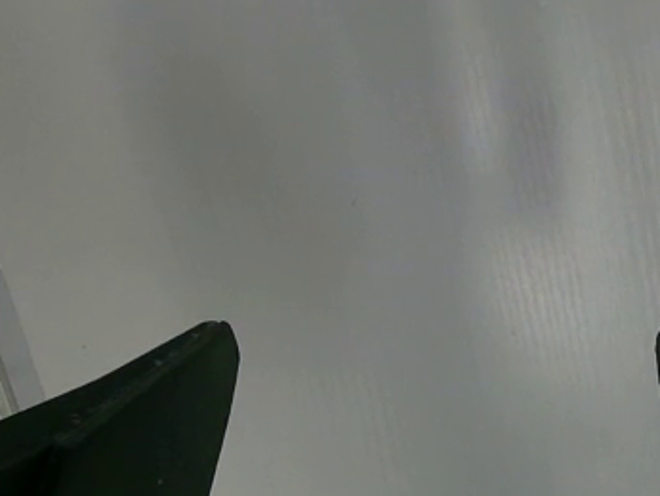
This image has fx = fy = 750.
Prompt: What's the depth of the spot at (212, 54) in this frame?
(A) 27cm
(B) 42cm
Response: A

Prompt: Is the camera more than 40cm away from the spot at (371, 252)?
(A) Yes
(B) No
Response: B

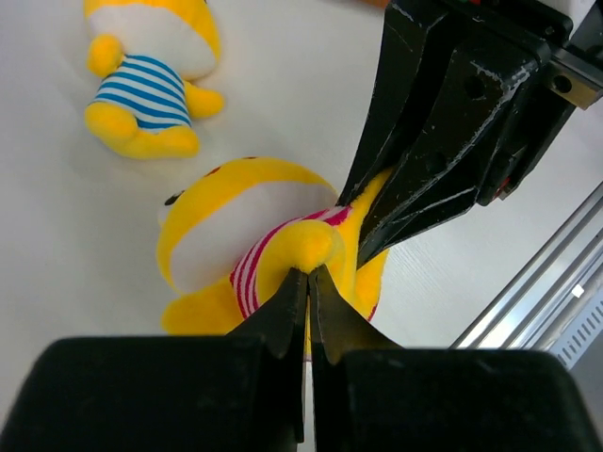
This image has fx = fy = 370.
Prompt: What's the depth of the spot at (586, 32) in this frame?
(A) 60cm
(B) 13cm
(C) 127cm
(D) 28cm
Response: B

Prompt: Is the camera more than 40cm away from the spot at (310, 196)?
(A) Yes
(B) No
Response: B

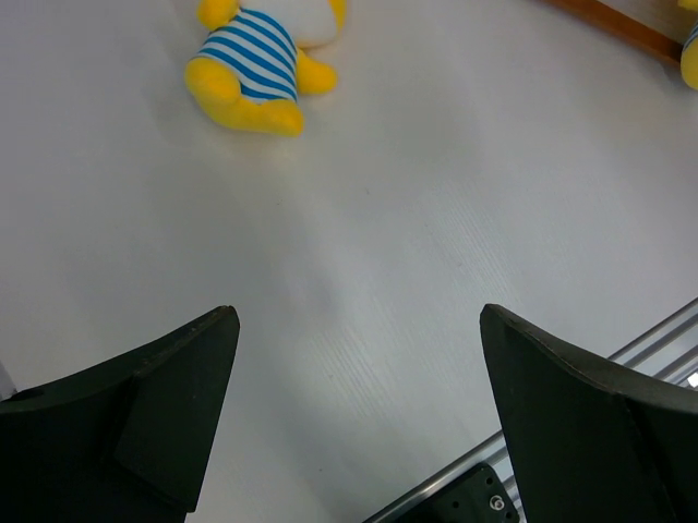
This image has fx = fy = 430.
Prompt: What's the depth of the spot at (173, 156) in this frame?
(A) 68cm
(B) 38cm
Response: B

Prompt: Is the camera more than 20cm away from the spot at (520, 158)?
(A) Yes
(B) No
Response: A

